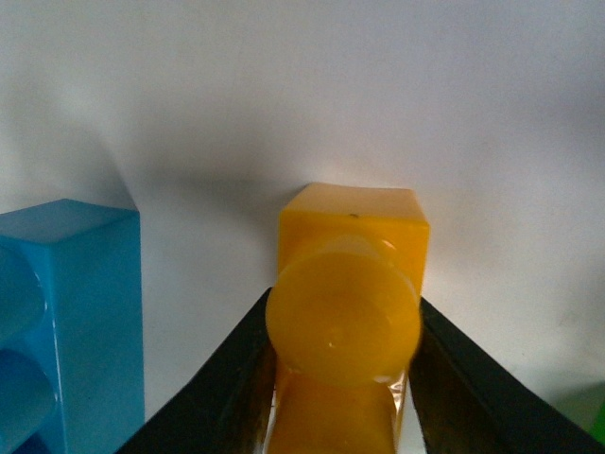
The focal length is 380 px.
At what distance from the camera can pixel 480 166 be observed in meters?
0.105

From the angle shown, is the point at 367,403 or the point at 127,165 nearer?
the point at 367,403

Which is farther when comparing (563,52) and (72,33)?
(72,33)

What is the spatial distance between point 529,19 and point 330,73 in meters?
0.052

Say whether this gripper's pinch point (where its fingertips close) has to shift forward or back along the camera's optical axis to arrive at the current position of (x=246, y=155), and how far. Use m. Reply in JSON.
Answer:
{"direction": "forward", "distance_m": 0.018}

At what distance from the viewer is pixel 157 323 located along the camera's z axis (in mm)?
146

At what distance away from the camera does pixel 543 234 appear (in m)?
0.107

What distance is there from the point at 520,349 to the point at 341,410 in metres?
0.074

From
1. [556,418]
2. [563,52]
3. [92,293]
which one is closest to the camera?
[556,418]

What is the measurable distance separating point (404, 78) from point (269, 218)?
58mm

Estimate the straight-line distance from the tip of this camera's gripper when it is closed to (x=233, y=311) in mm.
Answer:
50

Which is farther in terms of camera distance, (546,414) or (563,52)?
(563,52)

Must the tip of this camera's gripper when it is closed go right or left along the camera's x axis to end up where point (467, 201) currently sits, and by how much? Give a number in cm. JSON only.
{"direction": "right", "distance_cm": 3.7}

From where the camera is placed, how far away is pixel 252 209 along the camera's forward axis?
0.124 metres

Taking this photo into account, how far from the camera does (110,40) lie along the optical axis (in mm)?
121

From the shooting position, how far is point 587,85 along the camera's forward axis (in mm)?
95

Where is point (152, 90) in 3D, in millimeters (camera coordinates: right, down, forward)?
(-49, -46, 122)

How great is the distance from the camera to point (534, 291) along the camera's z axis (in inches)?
4.38

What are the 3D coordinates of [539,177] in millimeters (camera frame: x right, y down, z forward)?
(65, -15, 103)

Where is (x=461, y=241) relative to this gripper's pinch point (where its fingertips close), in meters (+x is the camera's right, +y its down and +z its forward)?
(0.037, -0.016, 0.010)

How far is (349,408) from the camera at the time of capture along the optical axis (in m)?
0.075

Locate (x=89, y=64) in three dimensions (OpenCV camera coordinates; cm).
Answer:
(-7.1, -5.6, 12.5)

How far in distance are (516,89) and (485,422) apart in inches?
3.25

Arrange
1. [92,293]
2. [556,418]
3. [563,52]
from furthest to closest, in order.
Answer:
1. [92,293]
2. [563,52]
3. [556,418]

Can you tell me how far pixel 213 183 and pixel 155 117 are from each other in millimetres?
29

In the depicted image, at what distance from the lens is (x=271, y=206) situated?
12.2 cm
